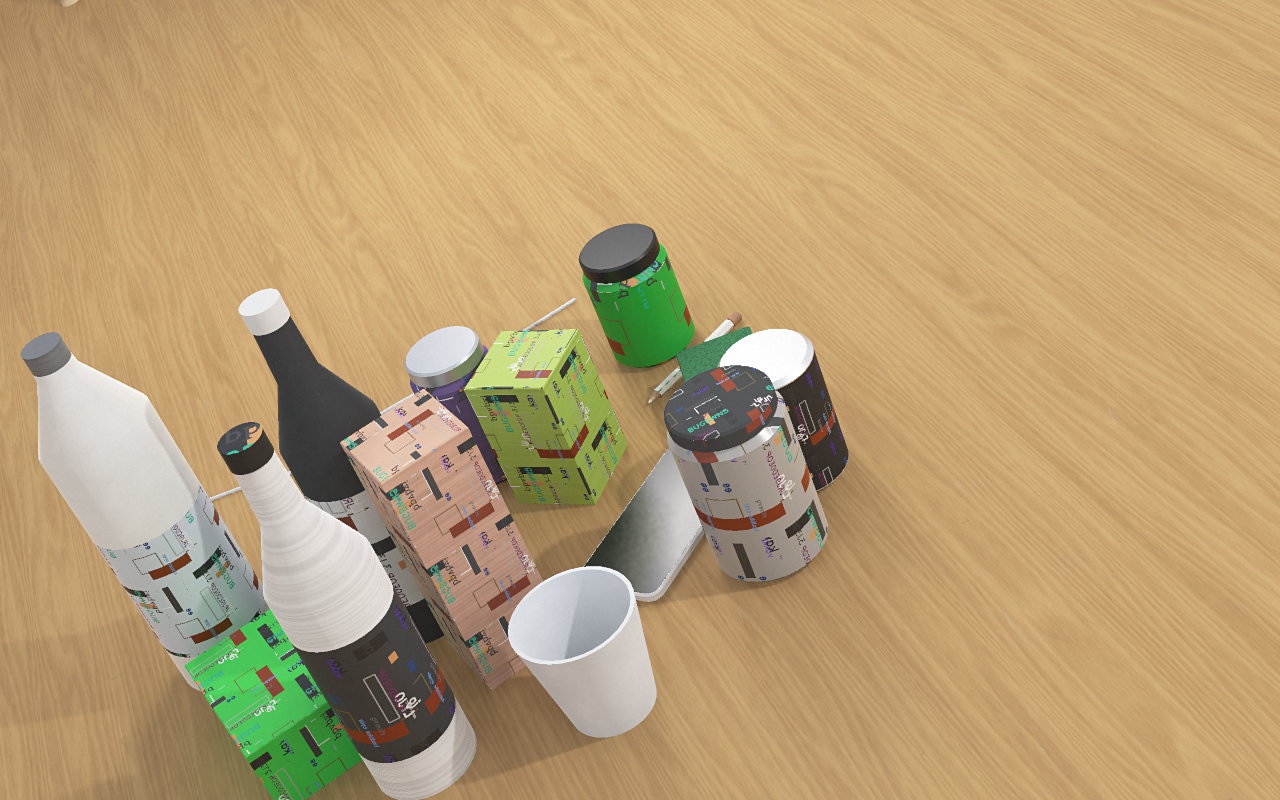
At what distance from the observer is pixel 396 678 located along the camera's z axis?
1238 millimetres

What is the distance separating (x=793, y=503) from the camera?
1317mm

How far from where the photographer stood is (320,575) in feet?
3.889

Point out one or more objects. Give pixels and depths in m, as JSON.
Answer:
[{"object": "bottle", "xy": [140, 504], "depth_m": 1.349}]

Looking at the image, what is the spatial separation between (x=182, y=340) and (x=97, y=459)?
606 millimetres

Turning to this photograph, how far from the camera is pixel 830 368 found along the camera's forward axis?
152.6cm

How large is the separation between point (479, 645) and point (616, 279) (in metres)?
0.361

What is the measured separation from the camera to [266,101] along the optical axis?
231.7 cm

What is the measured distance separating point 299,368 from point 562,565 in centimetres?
27.1

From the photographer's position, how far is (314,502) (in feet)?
4.423

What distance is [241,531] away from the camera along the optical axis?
5.299ft

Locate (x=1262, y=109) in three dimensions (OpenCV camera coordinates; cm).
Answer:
(53.3, -24.9, 161.3)

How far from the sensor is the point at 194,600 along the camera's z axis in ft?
4.602

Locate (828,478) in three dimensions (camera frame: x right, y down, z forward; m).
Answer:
(0.141, 0.059, 1.405)

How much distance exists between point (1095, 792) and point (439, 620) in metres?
0.498

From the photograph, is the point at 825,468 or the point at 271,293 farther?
the point at 825,468

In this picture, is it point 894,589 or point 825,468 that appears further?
point 825,468
